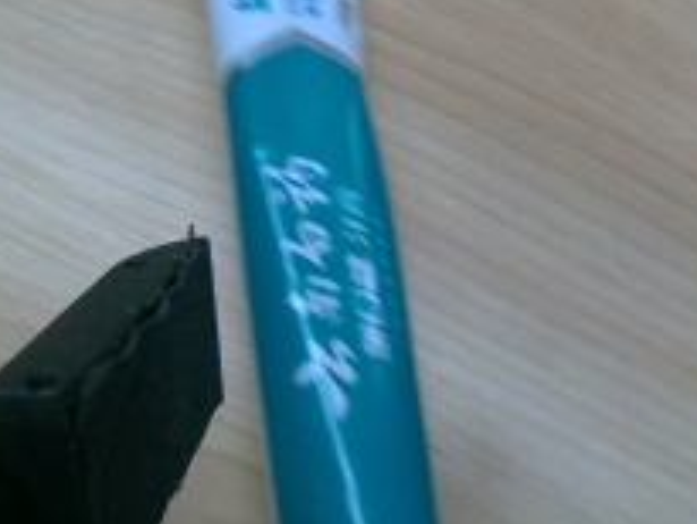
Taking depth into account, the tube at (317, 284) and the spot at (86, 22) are 0.094 m apart.
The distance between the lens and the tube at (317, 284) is 0.147 m.
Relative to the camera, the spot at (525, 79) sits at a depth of 0.190 m.
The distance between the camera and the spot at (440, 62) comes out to 0.190 m.
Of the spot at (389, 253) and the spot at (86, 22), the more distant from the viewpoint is the spot at (86, 22).
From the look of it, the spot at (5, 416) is 0.066 m from the camera.
